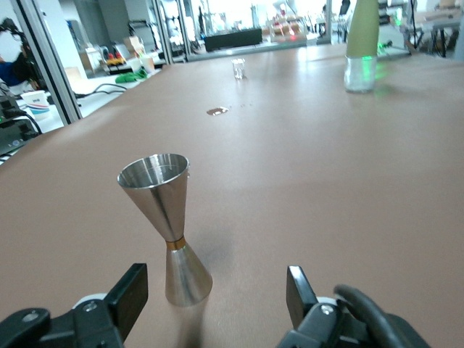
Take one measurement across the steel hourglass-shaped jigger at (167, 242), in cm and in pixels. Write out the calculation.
Physical size ≈ 12.4 cm
Edge pixels: (150, 156), (180, 306)
Size in the image = sqrt((180 - 150)^2 + (306 - 156)^2) = 153 px
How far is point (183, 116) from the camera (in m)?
0.72
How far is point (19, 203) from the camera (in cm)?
41.4
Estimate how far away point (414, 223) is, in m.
0.27
